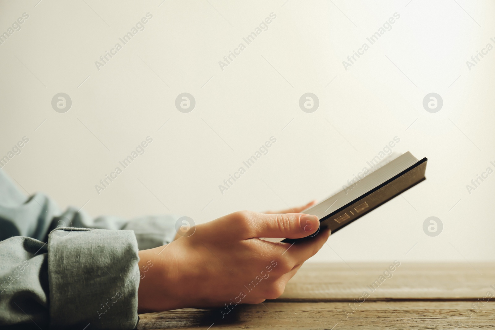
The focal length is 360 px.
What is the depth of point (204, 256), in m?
0.31
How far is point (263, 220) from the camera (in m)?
0.31
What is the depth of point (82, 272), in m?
0.25
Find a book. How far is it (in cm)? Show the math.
Location: (366, 194)
Endpoints: (269, 240), (427, 159)
Size in the image = √((427 - 269)² + (240 - 159)²) = 178 px
True size ≈ 15.2 cm
Depth = focal length × true size / size in the image = 360 × 15.2 / 178 = 30.7 cm
